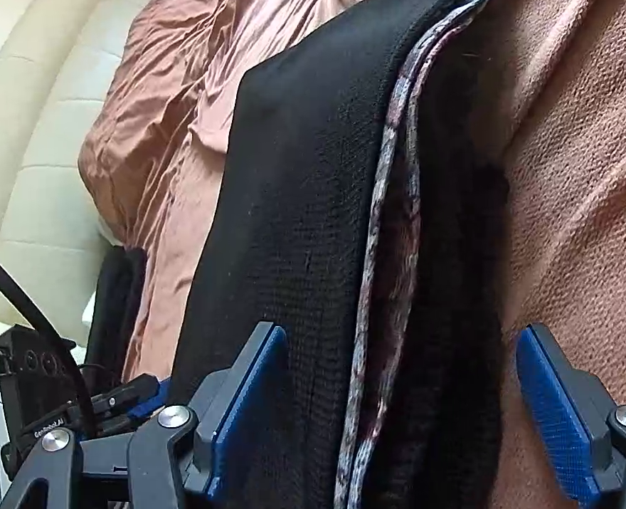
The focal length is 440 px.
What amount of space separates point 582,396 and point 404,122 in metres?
0.084

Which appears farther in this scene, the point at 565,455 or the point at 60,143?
the point at 60,143

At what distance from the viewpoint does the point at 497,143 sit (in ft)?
0.463

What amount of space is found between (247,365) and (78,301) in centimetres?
107.9

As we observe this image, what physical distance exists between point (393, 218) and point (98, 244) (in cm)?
111.9

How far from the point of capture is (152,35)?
35.86 inches

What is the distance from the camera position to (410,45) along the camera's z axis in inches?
4.69

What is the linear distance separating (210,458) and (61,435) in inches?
1.38

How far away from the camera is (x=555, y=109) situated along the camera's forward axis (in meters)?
0.122

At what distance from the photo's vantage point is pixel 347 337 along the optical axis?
0.385ft

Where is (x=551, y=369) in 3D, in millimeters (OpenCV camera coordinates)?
(52, 27, 86)

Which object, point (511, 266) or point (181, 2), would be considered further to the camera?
point (181, 2)

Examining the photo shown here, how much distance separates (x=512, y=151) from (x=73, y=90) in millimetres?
1259

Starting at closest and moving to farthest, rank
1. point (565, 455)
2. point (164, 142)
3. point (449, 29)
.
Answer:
point (565, 455), point (449, 29), point (164, 142)

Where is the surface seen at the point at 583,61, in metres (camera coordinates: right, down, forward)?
(0.085, -0.062, 0.113)

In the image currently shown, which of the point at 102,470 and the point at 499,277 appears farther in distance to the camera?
the point at 499,277

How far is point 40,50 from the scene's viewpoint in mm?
997

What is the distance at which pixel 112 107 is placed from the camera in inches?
33.79

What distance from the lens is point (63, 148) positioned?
1029 mm

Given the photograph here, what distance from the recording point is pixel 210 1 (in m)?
0.780

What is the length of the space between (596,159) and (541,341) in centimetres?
5.7

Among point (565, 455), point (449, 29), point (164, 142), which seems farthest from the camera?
point (164, 142)

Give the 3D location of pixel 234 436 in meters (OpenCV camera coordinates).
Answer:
(-0.017, 0.036, 0.084)
